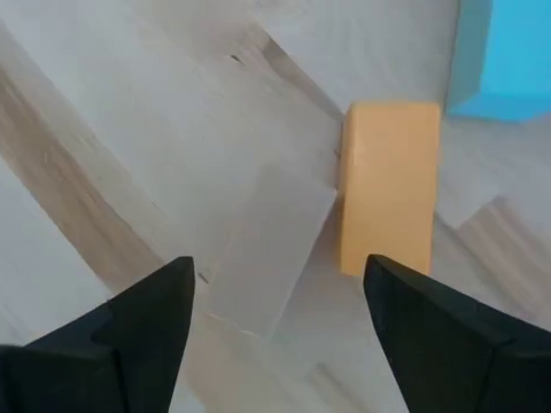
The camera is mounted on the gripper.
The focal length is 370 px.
Looking from the camera, where would a wedge on the teal block at [518, 52] stop it from drifting sideways into the orange block at [388, 182], left or right? -> left
Pushing the teal block at [518, 52] from its left side in the image, would it travel toward the edge or the middle of the photo? -> the edge
In a mirror-image copy of this picture, where would the orange block at [388, 182] be relative to the tan block at [265, 248]: left or right? -> left
